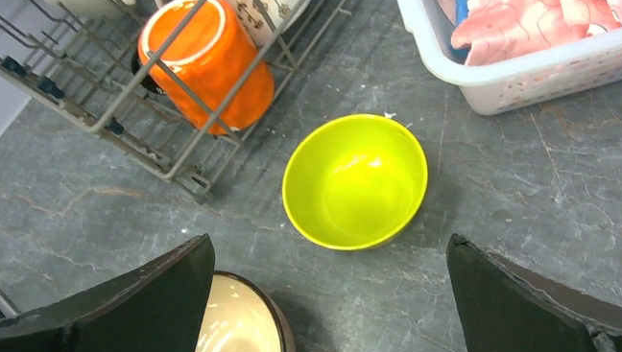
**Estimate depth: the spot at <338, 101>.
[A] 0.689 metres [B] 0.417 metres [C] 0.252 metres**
[B]

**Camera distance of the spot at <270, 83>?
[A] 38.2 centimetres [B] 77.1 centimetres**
[A]

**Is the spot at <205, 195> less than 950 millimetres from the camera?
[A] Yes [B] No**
[A]

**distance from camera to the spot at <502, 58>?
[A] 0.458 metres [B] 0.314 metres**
[B]

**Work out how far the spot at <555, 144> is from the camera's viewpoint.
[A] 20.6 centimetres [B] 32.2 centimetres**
[B]

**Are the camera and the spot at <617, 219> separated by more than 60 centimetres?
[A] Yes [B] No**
[B]

